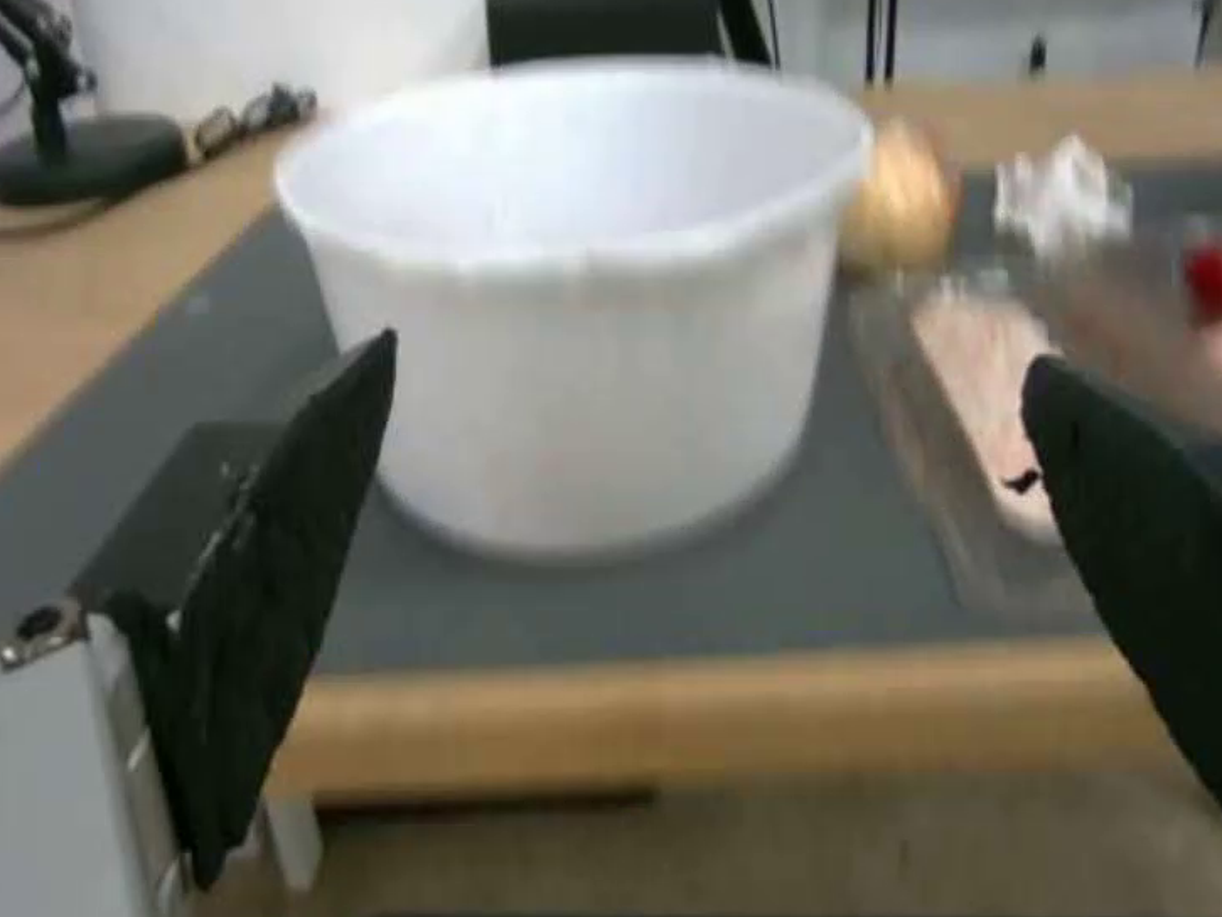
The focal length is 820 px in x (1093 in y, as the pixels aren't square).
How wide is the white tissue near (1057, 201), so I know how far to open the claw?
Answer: The white tissue near (1057, 201): about 2.2 inches.
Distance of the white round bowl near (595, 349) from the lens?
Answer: Approximately 9.4 inches.
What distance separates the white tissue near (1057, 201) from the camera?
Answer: Depth: 18.3 inches.
